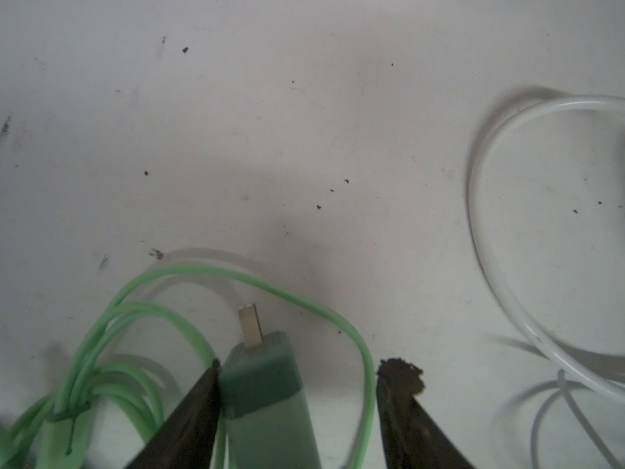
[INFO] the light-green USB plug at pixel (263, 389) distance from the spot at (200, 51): 16.6 cm
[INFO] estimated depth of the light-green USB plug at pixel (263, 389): 7.9 cm
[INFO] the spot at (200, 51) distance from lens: 14.7 cm
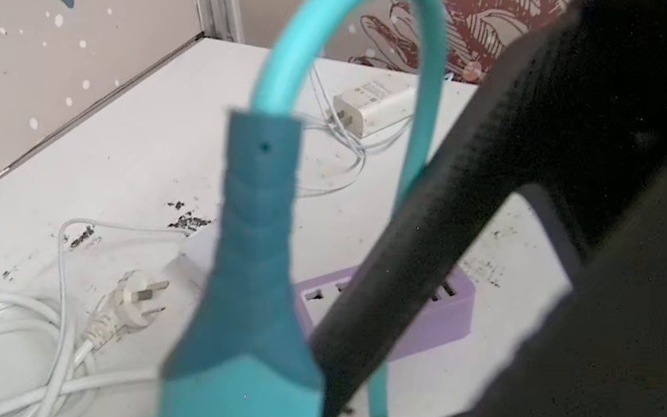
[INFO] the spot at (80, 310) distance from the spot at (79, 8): 36.5 cm
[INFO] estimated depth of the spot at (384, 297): 8.1 cm
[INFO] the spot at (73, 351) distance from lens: 30.8 cm
